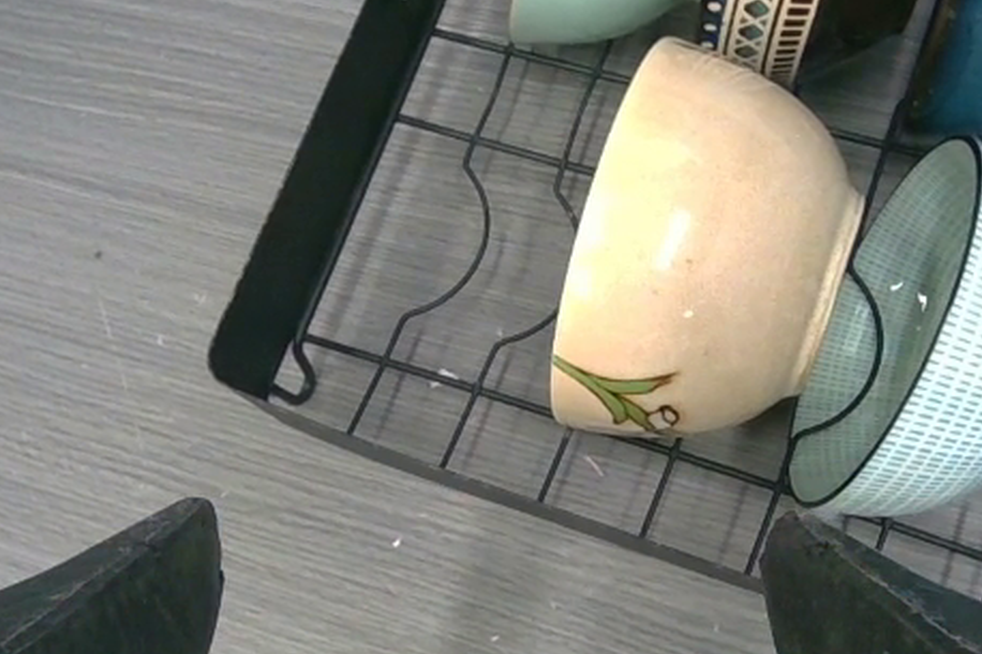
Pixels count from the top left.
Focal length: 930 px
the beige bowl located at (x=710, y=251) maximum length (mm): 96
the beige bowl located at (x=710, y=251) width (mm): 69
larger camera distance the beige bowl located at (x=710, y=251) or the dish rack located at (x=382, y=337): dish rack
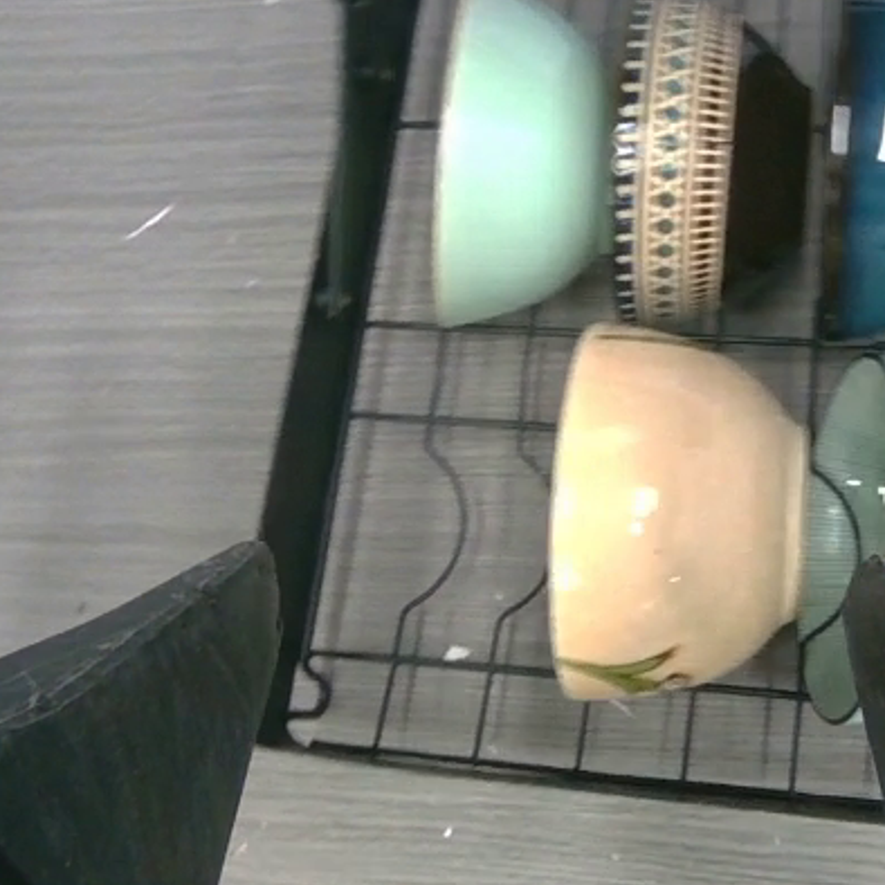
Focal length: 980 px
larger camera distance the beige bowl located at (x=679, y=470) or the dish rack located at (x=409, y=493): dish rack
